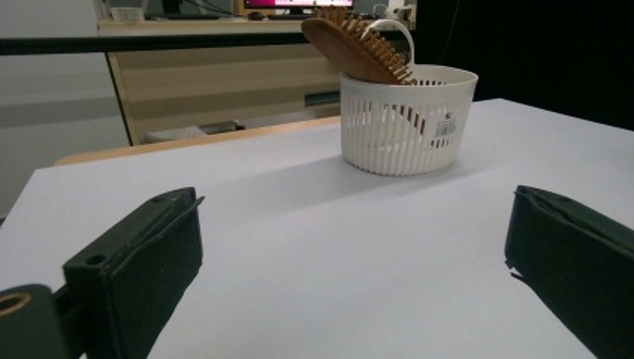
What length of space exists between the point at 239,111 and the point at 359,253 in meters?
1.378

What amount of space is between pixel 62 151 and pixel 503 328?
4.939 ft

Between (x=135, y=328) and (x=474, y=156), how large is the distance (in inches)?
17.06

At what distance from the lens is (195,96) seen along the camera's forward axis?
1.387 meters

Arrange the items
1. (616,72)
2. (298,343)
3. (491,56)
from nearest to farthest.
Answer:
(298,343) < (616,72) < (491,56)

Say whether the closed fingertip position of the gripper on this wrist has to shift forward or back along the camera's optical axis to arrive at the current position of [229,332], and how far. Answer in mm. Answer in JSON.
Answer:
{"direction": "forward", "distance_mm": 73}

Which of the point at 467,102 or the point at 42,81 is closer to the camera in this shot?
the point at 467,102

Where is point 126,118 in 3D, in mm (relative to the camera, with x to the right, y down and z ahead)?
(-763, -242, 1287)

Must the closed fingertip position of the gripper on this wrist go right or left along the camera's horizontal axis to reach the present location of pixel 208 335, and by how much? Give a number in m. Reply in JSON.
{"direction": "left", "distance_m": 0.072}

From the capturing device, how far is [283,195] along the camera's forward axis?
32.7 centimetres

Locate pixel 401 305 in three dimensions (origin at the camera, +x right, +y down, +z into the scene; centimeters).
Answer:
(5.3, 8.0, 20.4)

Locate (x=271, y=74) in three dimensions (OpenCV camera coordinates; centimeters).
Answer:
(-21.3, -48.6, 149.4)

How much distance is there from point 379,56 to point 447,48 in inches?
52.56

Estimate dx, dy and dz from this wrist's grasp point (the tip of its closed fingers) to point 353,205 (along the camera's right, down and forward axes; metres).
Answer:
(0.025, 0.018, 0.198)

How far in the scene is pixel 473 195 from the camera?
330mm

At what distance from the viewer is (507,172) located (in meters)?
0.378

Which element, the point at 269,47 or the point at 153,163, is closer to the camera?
the point at 153,163

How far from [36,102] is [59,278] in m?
1.251

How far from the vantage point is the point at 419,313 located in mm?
199

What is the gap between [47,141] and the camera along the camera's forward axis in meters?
1.183

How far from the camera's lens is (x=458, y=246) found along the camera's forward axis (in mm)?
258

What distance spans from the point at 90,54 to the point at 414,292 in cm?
137.0

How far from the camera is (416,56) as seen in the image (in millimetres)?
1540

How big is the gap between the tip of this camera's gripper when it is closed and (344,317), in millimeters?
113

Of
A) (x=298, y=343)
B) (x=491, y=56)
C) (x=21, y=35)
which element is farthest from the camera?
(x=491, y=56)

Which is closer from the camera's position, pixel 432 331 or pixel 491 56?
pixel 432 331

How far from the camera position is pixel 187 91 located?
4.480 ft
